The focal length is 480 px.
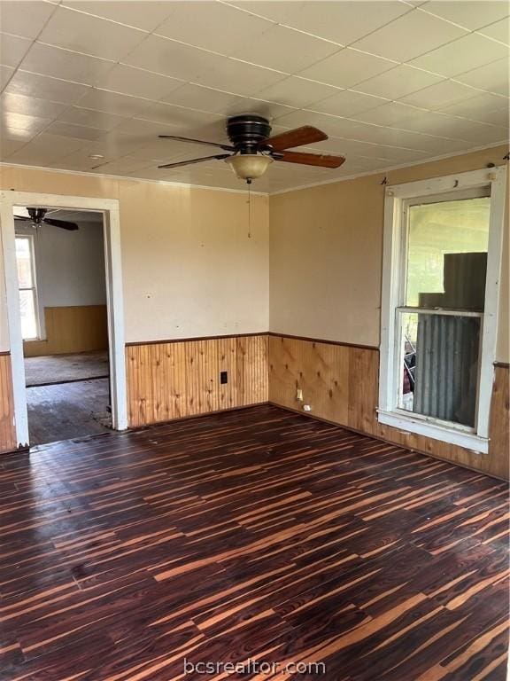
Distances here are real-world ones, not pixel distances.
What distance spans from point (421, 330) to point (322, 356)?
116cm

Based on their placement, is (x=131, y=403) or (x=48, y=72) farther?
(x=131, y=403)

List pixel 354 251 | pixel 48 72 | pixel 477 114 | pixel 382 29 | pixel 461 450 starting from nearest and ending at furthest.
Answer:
pixel 382 29 → pixel 48 72 → pixel 477 114 → pixel 461 450 → pixel 354 251

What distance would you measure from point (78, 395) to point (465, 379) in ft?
15.3

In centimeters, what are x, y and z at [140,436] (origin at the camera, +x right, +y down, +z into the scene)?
(-110, 92, 460)

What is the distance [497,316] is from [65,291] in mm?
7979

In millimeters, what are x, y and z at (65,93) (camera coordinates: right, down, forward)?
(-969, -1258, 2449)

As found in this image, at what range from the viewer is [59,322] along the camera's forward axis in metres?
9.23

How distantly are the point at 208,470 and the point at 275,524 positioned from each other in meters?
0.98

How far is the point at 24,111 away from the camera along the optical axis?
2.71m

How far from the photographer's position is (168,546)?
2713 millimetres

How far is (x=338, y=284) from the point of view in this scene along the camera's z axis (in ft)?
15.6

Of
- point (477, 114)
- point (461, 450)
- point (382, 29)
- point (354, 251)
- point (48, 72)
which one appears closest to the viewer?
point (382, 29)

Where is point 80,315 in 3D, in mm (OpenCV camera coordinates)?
(-3428, -495, 9414)

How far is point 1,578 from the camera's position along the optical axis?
7.98 feet

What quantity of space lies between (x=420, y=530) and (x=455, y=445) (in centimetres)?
119

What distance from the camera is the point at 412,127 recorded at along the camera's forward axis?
3.05 m

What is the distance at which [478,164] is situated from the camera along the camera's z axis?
140 inches

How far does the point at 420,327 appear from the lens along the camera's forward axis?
412cm

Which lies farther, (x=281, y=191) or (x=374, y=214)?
(x=281, y=191)

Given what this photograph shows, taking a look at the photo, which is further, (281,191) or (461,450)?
(281,191)

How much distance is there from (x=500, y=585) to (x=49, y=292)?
8746mm

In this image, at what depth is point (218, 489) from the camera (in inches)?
135
